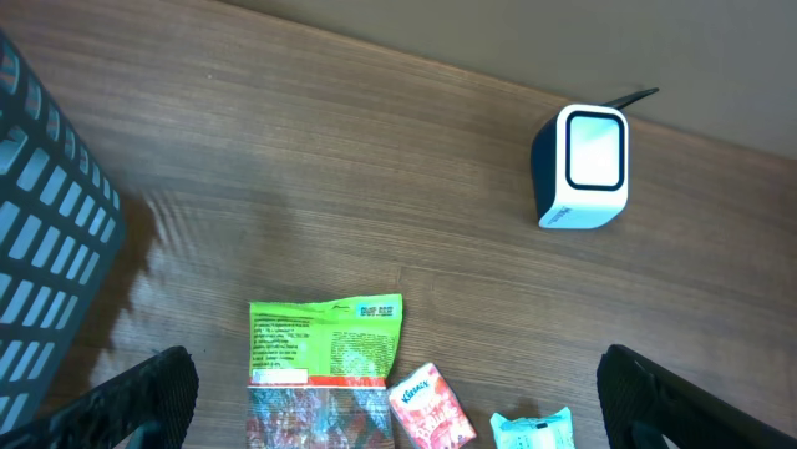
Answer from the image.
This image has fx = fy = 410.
Starting at the middle of the photo, does the path to the white barcode scanner head towards or away from the right border?
1. away from 2. towards
-> 2
Judged from the camera's view, is the sentence 'the white barcode scanner is not on the gripper's left' true or false?
1. false 2. true
-> 2
